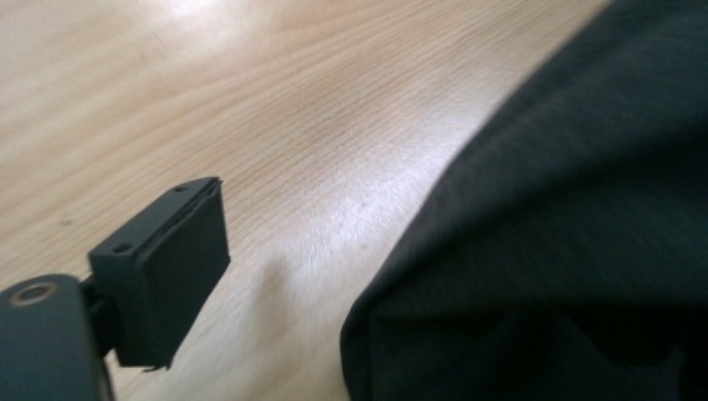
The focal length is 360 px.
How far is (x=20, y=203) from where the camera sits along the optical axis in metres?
0.141

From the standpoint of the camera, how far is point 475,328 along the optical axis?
0.102 metres

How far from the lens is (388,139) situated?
151 millimetres

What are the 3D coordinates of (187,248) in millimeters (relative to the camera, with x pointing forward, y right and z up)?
(73, -34, -10)

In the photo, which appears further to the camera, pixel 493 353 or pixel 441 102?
pixel 441 102

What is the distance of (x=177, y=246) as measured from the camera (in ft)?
0.229

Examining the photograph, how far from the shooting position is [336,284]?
128 millimetres

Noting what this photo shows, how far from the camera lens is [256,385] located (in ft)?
0.381

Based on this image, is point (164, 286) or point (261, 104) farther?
point (261, 104)

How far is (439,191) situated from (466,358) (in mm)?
56

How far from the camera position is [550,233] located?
0.315 feet

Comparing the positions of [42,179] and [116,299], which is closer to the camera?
[116,299]

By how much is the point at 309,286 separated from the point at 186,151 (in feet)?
0.253

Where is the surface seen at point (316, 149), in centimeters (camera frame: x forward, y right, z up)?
(15.0, -1.6, 2.1)

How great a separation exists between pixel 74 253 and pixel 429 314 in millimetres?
130

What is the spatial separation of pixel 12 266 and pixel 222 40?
0.410 feet

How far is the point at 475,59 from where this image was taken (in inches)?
6.60
